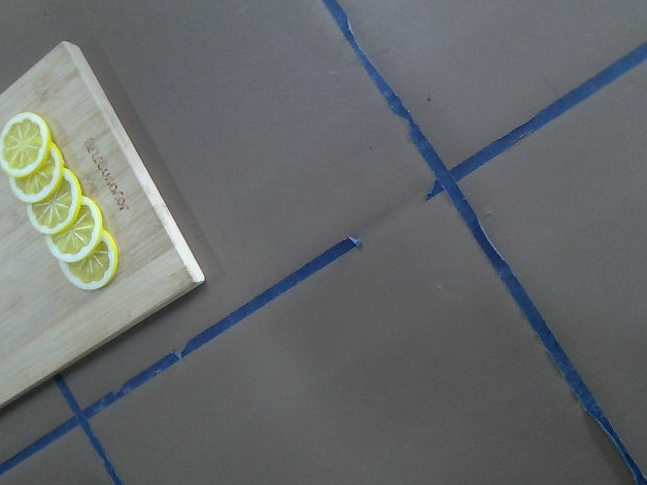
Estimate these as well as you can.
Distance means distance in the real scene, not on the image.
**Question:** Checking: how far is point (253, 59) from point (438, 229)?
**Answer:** approx. 0.200 meters

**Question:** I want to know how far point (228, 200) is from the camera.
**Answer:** approx. 0.398 meters

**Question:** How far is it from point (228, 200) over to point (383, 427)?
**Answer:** approx. 0.224 meters

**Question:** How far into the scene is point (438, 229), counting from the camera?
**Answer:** approx. 0.359 meters

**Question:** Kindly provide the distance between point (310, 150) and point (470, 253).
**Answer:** approx. 0.146 meters

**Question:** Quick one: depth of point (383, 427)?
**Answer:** approx. 0.380 meters

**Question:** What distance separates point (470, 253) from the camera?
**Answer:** approx. 0.354 meters

